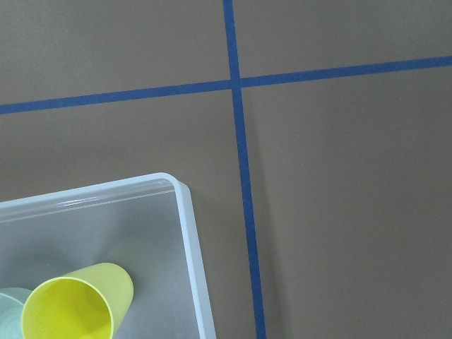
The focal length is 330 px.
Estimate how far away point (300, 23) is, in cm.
33.6
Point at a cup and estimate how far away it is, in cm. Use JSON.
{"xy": [74, 304], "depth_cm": 30.6}
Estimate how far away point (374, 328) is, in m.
0.333
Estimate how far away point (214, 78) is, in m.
0.339
